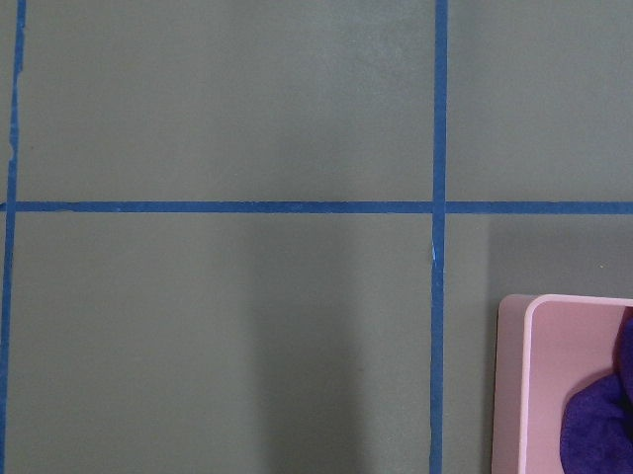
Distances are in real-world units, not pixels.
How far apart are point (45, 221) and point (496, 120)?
0.424 m

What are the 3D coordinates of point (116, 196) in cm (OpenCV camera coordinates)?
(-19.0, -3.7, 43.1)

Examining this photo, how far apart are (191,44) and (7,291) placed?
29.8 cm

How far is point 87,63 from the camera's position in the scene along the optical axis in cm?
43.8

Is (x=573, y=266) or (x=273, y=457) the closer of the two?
(x=573, y=266)

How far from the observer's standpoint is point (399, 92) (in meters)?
0.396

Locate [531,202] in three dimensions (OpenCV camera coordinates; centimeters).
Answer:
(17.7, -2.7, 37.8)

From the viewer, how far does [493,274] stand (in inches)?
15.01

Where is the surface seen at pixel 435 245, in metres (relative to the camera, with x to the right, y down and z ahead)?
(0.100, 0.008, 0.388)

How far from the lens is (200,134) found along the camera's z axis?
42.1 centimetres

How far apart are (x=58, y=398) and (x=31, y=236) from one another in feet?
0.518

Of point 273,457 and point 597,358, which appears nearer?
point 597,358

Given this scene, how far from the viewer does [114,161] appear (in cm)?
43.2

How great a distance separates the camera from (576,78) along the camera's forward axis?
1.233 feet

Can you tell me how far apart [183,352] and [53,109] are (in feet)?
0.874

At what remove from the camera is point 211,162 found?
0.418 m

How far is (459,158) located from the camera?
0.387m

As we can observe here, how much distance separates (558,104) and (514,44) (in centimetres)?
6.2

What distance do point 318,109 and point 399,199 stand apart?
107mm

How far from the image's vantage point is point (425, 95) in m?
0.393
